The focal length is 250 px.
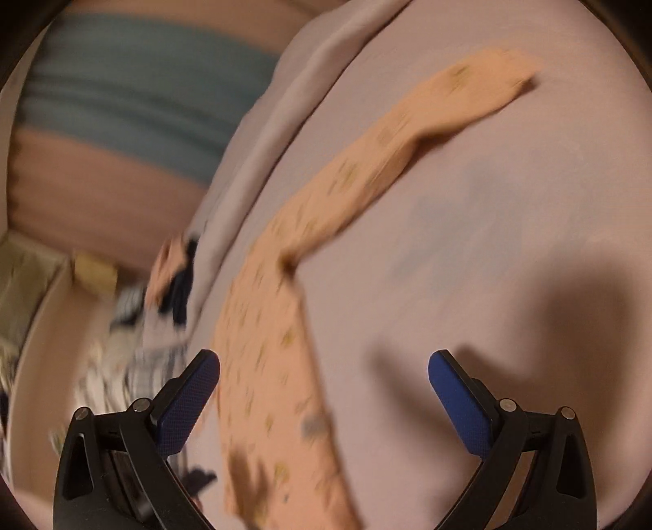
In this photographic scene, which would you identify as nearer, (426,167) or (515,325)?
(515,325)

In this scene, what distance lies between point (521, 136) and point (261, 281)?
12.05 inches

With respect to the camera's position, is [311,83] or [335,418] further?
[311,83]

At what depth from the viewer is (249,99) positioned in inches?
39.48

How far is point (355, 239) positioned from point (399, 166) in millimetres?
74

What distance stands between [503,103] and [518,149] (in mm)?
55

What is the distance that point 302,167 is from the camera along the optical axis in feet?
1.221

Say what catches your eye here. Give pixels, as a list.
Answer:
- teal band (134, 105)

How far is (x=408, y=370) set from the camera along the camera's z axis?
133 mm

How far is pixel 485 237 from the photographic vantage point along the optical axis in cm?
12.3

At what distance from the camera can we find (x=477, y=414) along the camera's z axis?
66 mm

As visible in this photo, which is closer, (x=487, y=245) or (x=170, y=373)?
(x=487, y=245)

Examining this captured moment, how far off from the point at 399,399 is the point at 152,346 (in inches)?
34.83

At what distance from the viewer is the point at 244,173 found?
0.461 meters

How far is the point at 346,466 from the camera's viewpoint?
13.5cm

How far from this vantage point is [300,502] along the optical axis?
0.142 metres

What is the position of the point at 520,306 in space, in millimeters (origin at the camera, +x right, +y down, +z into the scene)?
(92, 10, 97)

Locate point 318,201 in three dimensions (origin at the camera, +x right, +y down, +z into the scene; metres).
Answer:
(-0.010, -0.089, 0.264)
